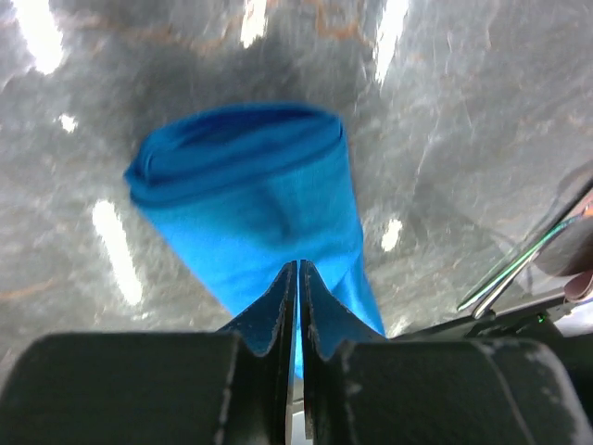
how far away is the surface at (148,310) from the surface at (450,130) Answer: The distance is about 19.1 centimeters.
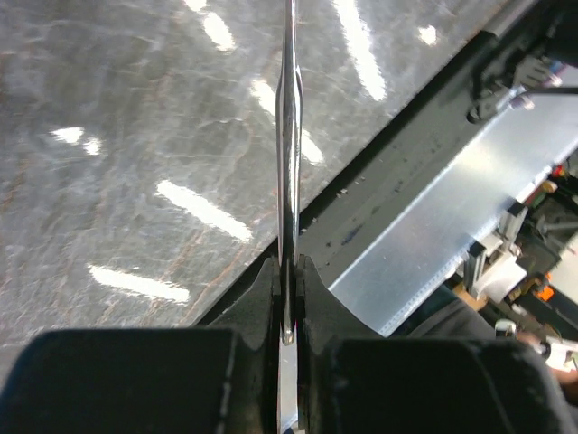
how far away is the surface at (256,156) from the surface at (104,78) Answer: The distance is about 8.8 centimeters.
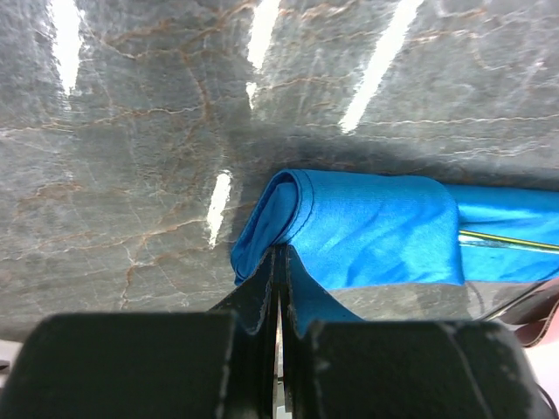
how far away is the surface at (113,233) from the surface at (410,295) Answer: The distance is about 24.4 centimeters.
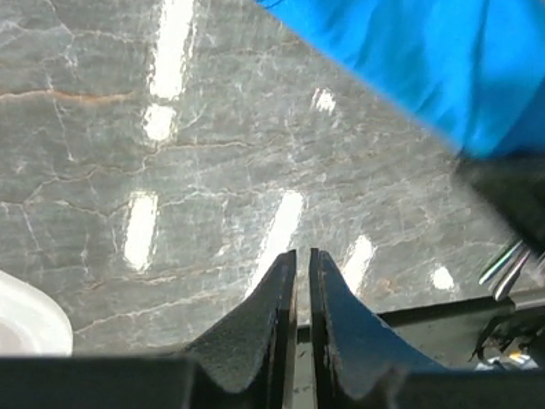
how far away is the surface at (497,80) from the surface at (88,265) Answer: The distance is about 25.1 centimeters.
